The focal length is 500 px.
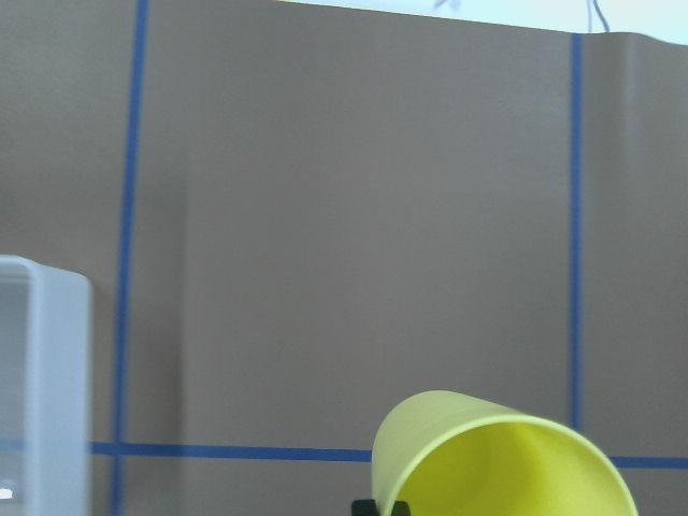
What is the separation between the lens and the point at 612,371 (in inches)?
18.03

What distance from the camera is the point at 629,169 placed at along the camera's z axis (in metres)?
0.47

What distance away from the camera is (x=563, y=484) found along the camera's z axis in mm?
200

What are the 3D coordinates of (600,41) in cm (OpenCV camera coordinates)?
(24.5, -21.0, 47.7)

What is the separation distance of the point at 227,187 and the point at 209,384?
17.0cm

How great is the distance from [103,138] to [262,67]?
0.15 m

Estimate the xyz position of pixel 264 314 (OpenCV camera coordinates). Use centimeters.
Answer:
(-6.9, 4.6, 43.4)

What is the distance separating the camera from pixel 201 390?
0.43m

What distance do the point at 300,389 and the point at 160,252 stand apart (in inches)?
6.64

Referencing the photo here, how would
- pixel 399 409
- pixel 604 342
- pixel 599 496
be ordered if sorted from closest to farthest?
1. pixel 599 496
2. pixel 399 409
3. pixel 604 342

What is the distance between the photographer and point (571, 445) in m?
0.20

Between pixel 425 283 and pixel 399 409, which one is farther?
pixel 425 283

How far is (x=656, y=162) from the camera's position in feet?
1.55

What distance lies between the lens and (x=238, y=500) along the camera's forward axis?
1.391ft

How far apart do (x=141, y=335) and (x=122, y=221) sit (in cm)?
9.9

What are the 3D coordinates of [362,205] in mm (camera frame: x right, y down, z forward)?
(16, -49, 446)

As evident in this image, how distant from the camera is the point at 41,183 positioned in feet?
1.39

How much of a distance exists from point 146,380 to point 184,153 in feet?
0.65

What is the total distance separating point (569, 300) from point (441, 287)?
0.394 ft

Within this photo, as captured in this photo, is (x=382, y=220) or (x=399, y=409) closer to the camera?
(x=399, y=409)

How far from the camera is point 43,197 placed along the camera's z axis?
423 millimetres

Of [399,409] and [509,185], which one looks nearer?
[399,409]

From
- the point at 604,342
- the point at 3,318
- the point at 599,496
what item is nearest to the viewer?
the point at 599,496
